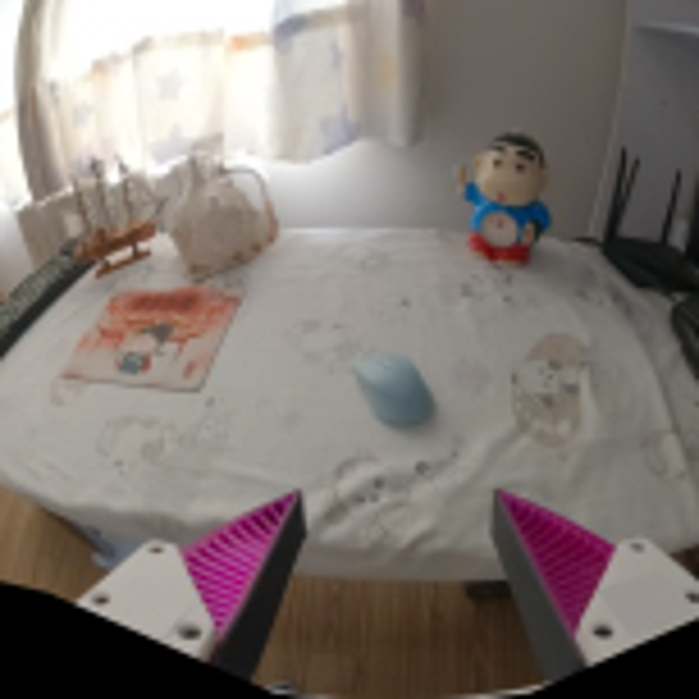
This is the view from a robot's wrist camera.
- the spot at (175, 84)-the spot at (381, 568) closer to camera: the spot at (381, 568)
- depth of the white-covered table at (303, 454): 15.4 in
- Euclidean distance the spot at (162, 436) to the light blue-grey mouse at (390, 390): 10.3 in
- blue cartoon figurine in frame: yes
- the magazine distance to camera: 20.6 in
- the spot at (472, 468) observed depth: 14.4 in
